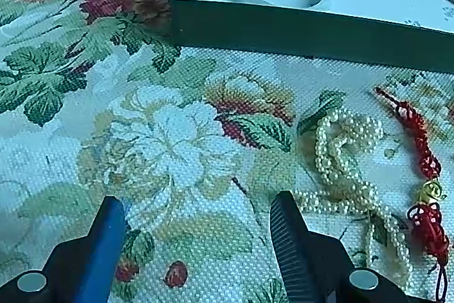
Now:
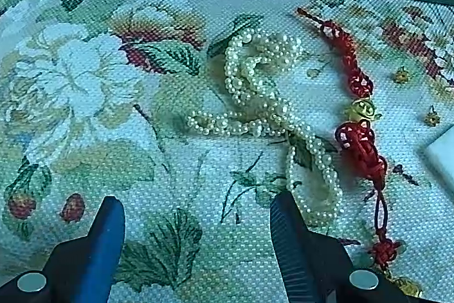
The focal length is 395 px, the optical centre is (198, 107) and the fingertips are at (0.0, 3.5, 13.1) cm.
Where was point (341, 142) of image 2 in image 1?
[413, 220]
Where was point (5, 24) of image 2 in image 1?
[95, 79]
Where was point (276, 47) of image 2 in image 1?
[360, 129]
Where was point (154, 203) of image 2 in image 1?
[251, 273]
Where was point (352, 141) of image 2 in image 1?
[423, 222]
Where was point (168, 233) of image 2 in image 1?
[264, 301]
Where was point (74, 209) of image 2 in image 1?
[177, 276]
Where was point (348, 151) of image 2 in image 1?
[418, 229]
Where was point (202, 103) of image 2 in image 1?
[294, 180]
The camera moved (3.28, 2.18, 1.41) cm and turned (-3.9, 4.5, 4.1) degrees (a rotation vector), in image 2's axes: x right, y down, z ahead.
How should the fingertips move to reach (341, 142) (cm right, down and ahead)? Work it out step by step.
Same point in image 1: (413, 220)
Lens distortion: too large to triangulate
Depth ≈ 16.1 cm
Right of the camera ≈ 6.1 cm
Down from the camera ≈ 1.5 cm
From the fingertips = (right, down, depth) - fingertips = (6.1, 1.5, 16.1) - (0.0, 3.5, 13.1) = (6.1, -2.0, 3.0) cm
Would closing now pinch that exact spot? no
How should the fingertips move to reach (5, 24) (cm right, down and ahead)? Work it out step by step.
Same point in image 1: (95, 79)
Lens distortion: too large to triangulate
Depth ≈ 21.1 cm
Right of the camera ≈ -11.5 cm
Down from the camera ≈ -4.9 cm
From the fingertips = (right, down, depth) - fingertips = (-11.5, -4.9, 21.1) - (0.0, 3.5, 13.1) = (-11.5, -8.4, 8.0) cm
Would closing now pinch that exact spot? no
